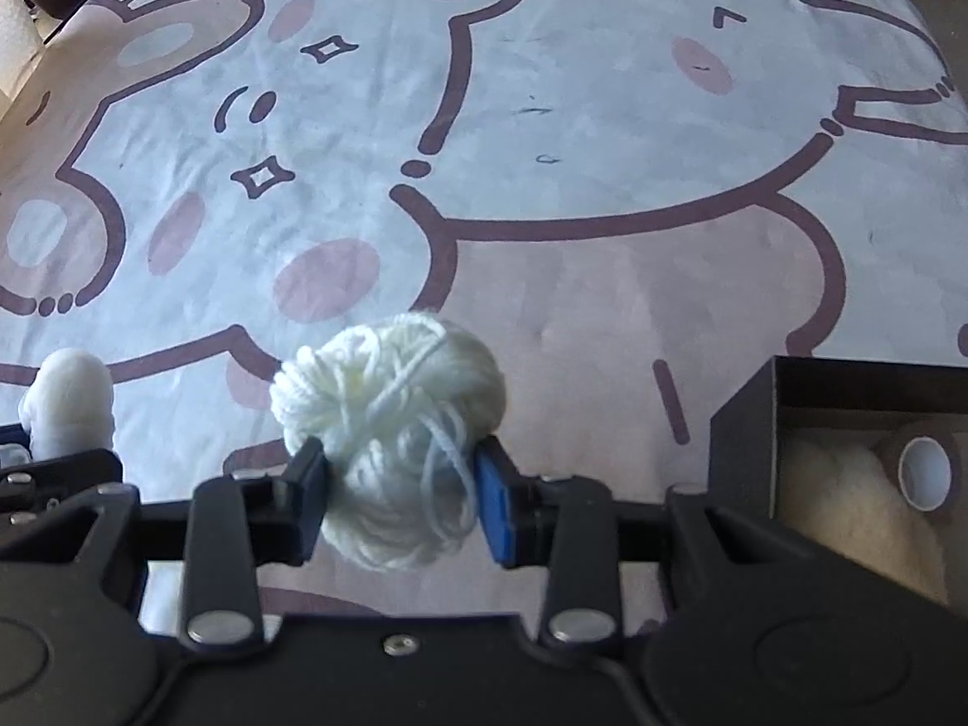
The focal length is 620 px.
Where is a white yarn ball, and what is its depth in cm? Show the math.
Pixel: (400, 398)
Endpoints: (359, 326), (452, 551)
Size in the image = √((452 − 359)² + (551 − 326)²) = 243 px
True size ≈ 5.5 cm
Depth = focal length × true size ÷ size in the image = 620 × 5.5 ÷ 243 = 14.0 cm
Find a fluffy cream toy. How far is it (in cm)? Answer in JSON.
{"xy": [838, 496], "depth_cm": 14.7}
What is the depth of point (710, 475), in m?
0.210
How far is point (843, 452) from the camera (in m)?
0.164
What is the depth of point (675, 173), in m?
0.276
